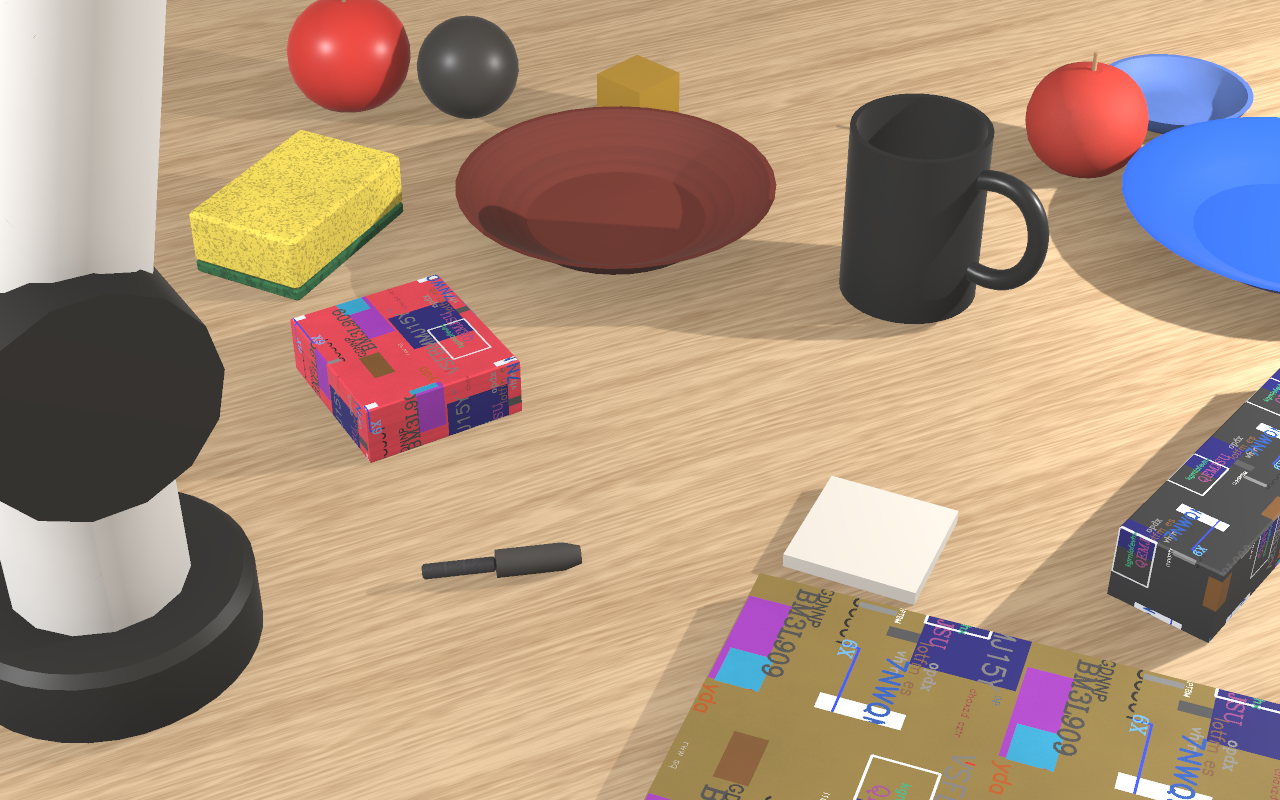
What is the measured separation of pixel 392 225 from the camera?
1.03m

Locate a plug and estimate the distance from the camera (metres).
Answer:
(511,562), 0.801 metres

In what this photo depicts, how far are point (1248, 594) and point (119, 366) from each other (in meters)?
0.45

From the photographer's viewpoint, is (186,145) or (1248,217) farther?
(186,145)

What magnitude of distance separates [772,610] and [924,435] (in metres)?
0.15

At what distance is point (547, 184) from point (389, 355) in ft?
0.66

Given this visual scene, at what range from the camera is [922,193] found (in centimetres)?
91.2

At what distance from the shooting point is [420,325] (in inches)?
35.57

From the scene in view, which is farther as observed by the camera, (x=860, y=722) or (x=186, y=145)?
(x=186, y=145)

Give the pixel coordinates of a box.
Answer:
[406,367]

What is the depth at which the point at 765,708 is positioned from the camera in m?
0.73

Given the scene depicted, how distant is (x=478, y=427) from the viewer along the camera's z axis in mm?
889

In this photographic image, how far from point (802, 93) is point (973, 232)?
0.24 metres

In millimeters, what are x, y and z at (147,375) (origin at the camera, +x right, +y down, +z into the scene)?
(-165, -8, 665)

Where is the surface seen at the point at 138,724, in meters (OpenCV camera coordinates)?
(-0.184, 0.119, 0.729)

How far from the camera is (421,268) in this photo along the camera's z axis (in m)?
0.99

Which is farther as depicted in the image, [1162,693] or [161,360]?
[1162,693]

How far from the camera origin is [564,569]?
80.7cm

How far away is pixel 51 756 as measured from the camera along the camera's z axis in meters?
0.73
